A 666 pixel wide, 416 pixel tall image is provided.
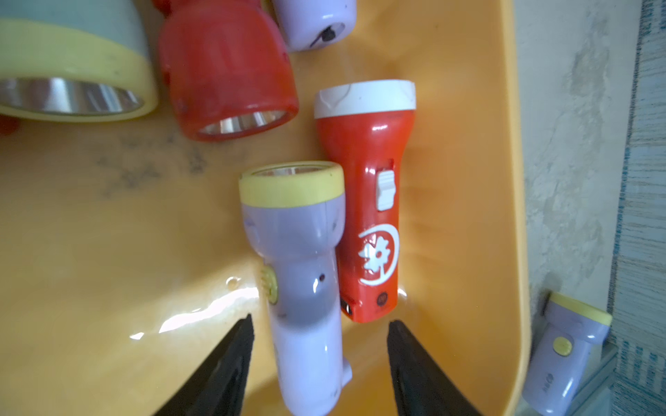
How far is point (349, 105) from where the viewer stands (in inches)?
3.78

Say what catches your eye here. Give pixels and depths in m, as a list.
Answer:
- red flashlight (371, 223): 0.114 m
- lilac flashlight (298, 273): 0.097 m
- yellow-orange tray (468, 180): 0.108 m
- red-headed flashlight (223, 71): 0.073 m

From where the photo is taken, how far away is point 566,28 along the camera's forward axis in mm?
200

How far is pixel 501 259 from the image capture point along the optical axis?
0.105 meters

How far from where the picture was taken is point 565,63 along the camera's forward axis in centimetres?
20.6

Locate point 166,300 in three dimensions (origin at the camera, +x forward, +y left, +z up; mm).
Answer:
(109, 74, -43)

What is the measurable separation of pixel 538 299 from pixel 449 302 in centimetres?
18.8

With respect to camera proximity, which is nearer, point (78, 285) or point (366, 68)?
point (78, 285)

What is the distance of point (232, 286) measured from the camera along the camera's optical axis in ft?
0.395

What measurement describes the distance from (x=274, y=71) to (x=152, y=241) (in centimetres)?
8.7

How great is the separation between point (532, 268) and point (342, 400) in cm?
21.9

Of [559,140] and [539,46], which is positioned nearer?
[539,46]

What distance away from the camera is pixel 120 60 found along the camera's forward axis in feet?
0.222

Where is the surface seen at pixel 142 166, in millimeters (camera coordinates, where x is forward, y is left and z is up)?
(99, 77, 14)

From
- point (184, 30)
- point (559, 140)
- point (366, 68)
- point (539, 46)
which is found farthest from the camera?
point (559, 140)

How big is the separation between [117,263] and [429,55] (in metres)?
0.162

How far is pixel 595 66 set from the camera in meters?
0.226

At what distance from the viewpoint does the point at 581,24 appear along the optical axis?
0.208 meters
